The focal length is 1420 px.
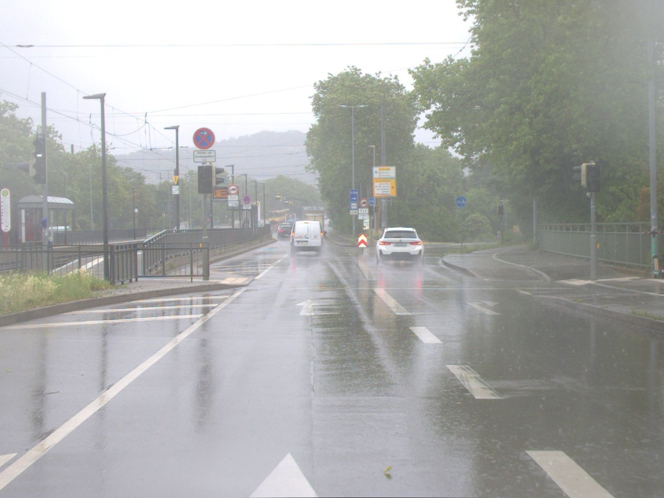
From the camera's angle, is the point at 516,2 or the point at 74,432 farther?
the point at 516,2

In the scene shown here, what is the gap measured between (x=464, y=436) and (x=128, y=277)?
2266 centimetres

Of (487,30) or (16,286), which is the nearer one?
(16,286)

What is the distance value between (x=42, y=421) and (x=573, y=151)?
55606mm

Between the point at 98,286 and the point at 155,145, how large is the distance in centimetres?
935

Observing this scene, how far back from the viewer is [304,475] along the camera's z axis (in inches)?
349

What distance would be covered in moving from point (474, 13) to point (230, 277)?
3169 cm

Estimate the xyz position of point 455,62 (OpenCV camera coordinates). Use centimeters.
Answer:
(589, -882, 6747)

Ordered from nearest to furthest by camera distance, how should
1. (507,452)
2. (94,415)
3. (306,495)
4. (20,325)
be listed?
(306,495) < (507,452) < (94,415) < (20,325)

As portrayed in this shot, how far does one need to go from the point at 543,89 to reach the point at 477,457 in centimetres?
5969

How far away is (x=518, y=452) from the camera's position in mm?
9704

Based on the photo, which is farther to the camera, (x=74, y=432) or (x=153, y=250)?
(x=153, y=250)

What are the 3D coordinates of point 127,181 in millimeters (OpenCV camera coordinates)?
(-5396, -1763, 37573)

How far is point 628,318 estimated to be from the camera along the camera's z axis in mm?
22649

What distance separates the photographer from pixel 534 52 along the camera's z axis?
67178mm

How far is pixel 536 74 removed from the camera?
67.6 metres

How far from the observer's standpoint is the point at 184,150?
3788 centimetres

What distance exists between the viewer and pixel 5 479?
342 inches

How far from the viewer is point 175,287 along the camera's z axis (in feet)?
106

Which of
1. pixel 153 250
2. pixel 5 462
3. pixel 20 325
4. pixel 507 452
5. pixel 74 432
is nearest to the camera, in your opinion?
pixel 5 462

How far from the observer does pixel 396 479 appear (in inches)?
345

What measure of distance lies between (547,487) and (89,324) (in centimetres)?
1415

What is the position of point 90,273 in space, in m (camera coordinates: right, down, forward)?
(-5.10, 0.51, 30.11)
